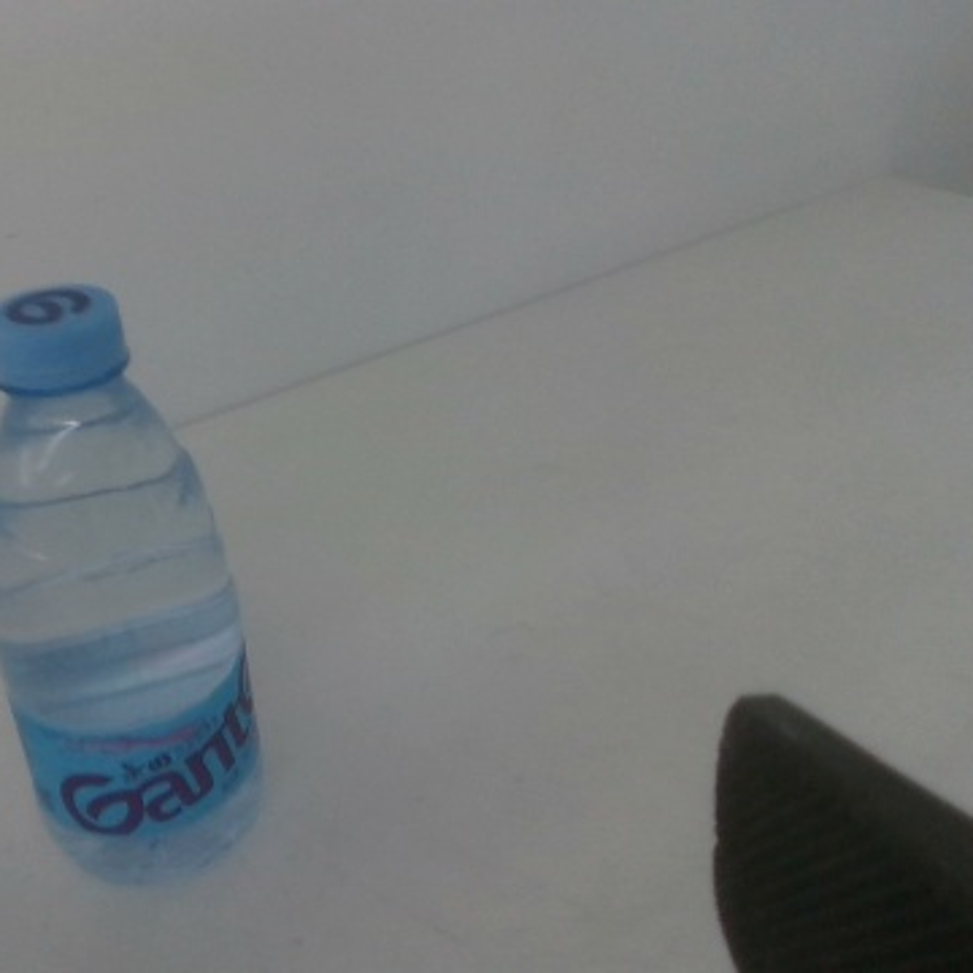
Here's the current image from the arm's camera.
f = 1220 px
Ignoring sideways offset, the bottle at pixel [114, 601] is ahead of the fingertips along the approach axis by 6.5 inches.
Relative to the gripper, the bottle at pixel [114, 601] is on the left.
